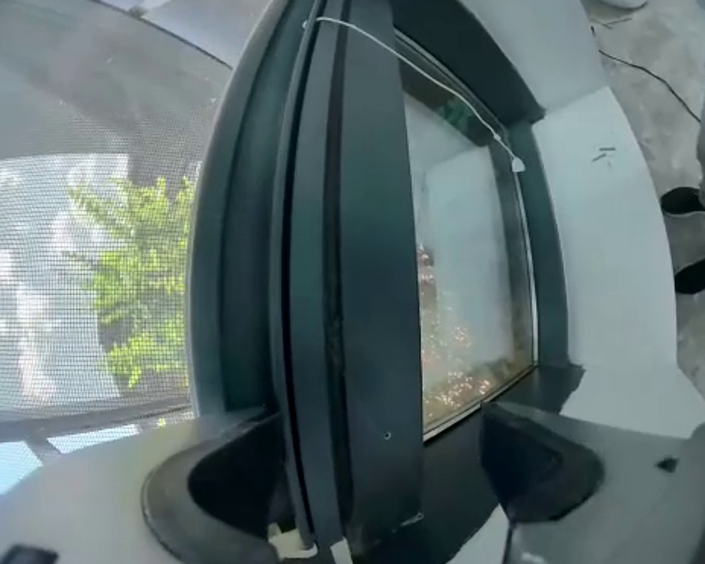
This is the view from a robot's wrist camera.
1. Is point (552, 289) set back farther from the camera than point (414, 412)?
yes
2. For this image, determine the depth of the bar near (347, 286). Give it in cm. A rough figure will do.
10
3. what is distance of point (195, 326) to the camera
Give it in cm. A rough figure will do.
8
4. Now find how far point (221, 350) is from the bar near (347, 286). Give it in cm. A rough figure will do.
6
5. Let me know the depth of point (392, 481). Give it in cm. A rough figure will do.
10
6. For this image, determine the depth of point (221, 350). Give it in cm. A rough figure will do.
8
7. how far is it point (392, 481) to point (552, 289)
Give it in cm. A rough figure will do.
60
